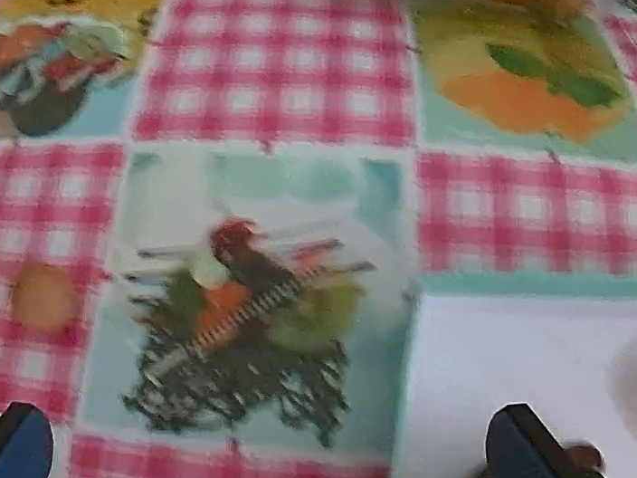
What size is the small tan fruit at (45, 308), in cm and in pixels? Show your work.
Real size ≈ 2.6 cm
Edges: (45, 263), (45, 334)
Apparent size = 334 - 263 = 71 px
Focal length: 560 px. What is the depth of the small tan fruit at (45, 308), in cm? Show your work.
Distance = focal length * real size / apparent size = 560 * 2.6 / 71 = 20.5 cm
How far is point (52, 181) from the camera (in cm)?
23.3
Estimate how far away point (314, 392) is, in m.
0.189
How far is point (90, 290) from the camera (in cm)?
21.2
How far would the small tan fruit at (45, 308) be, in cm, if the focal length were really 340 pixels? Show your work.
Distance = focal length * real size / apparent size = 340 * 2.6 / 71 = 12.5 cm
